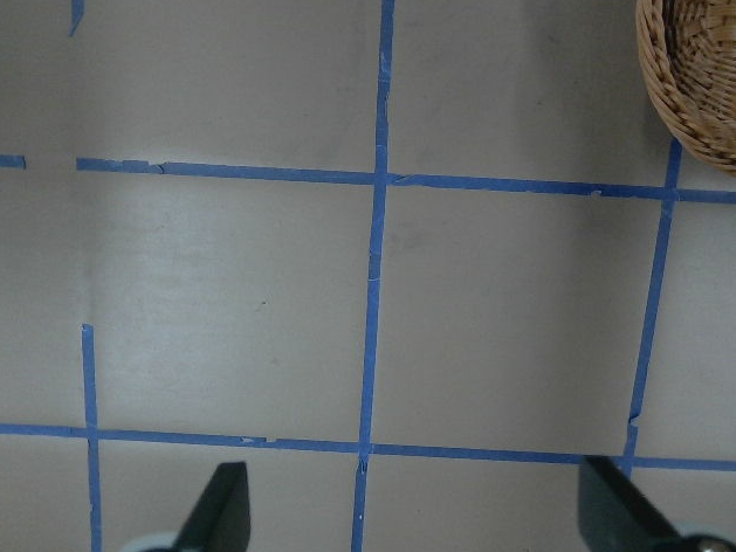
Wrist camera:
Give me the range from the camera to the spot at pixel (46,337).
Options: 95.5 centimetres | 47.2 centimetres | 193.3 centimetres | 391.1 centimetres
47.2 centimetres
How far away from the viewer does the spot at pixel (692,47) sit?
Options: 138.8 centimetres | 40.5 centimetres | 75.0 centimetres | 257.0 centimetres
40.5 centimetres
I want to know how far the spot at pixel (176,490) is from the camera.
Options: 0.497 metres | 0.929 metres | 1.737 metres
0.497 metres
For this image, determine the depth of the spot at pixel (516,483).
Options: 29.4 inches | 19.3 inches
19.3 inches
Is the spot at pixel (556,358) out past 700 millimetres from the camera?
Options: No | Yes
No
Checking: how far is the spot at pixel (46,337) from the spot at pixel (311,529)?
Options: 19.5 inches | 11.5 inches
11.5 inches
